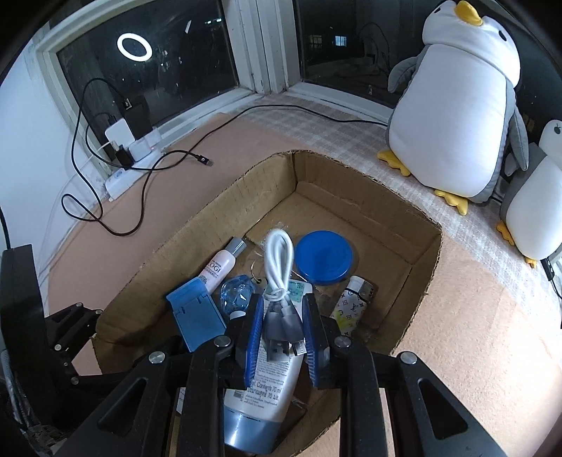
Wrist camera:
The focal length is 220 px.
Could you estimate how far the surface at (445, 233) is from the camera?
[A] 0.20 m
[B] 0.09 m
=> [A] 0.20 m
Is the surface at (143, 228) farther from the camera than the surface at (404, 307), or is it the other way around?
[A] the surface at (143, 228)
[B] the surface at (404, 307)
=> [A] the surface at (143, 228)
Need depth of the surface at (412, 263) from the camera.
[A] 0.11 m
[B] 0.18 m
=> [B] 0.18 m
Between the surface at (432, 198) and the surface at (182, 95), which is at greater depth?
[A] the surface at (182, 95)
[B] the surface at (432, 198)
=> [A] the surface at (182, 95)
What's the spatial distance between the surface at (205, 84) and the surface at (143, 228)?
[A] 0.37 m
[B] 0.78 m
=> [A] 0.37 m
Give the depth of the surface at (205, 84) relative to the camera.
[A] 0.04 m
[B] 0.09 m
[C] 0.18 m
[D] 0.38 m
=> [D] 0.38 m
